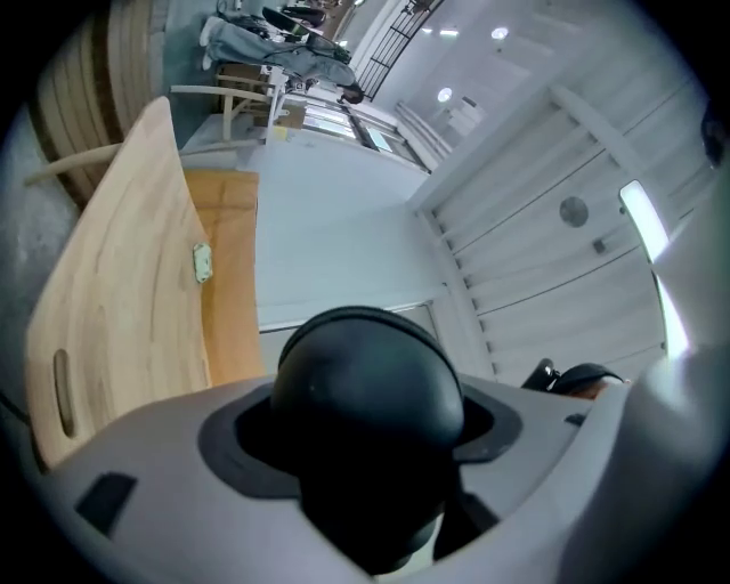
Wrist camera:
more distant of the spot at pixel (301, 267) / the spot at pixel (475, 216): the spot at pixel (475, 216)
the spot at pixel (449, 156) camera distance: 1.41 meters
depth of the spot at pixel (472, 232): 1.61 meters
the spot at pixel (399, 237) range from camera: 1.64 meters
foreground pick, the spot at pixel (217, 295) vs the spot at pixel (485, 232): the spot at pixel (217, 295)
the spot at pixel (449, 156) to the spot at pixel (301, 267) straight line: 1.82 meters
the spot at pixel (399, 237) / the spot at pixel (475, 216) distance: 0.86 meters
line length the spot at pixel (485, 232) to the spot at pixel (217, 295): 2.20 meters
